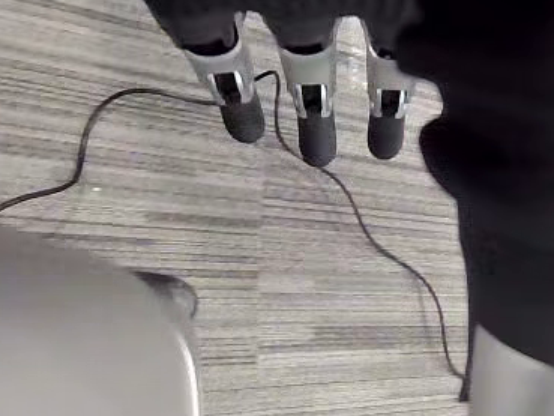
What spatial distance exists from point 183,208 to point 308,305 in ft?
0.66

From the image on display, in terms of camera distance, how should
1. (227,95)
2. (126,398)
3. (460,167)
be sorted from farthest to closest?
(227,95) > (126,398) > (460,167)

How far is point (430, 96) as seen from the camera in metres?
0.72

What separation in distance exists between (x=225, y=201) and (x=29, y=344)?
1.668ft

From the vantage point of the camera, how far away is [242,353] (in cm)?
57.1

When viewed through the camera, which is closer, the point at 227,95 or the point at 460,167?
the point at 460,167

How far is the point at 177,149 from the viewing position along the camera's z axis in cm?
60.1

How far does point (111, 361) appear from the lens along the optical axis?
0.324ft

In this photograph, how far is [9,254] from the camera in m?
0.10

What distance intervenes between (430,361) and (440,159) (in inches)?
25.85

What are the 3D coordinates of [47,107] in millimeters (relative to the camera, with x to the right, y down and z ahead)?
(-255, -114, 581)

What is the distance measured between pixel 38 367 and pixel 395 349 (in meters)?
0.60

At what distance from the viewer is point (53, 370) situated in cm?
9.5

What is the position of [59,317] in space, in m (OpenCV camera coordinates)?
(-0.041, 0.021, 0.097)

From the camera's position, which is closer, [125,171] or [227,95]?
[227,95]

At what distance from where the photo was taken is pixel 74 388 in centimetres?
9.5

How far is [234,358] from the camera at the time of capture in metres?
0.57

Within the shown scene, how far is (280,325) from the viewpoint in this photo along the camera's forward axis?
0.59 meters

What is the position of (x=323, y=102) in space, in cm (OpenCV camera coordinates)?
(1.8, -4.0, 17.3)

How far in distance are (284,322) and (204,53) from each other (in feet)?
1.63

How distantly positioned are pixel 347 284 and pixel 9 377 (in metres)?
0.56

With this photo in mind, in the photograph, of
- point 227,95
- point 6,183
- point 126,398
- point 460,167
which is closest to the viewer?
point 460,167

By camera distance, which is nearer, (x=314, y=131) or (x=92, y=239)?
(x=314, y=131)
